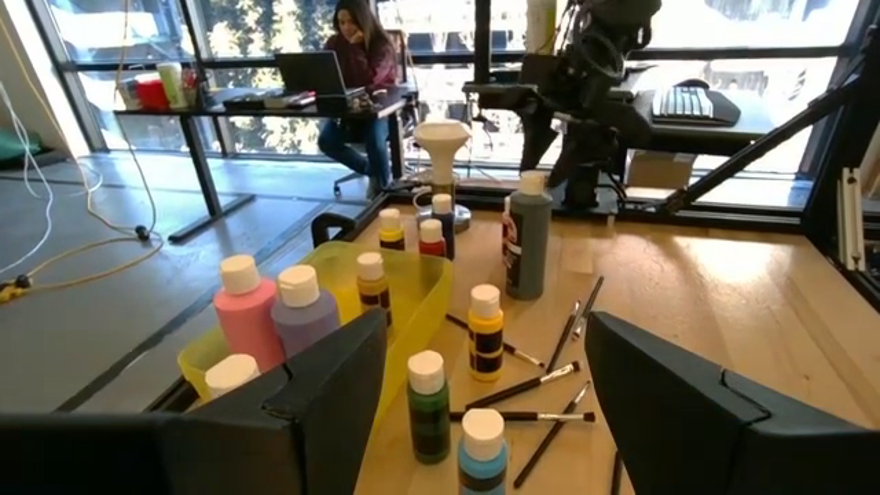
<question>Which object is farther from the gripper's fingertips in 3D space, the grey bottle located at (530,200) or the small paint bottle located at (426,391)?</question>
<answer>grey bottle</answer>
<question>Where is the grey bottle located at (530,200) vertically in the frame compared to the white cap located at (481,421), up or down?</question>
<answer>up</answer>
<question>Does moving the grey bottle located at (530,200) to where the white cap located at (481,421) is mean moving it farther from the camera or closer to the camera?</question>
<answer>closer</answer>
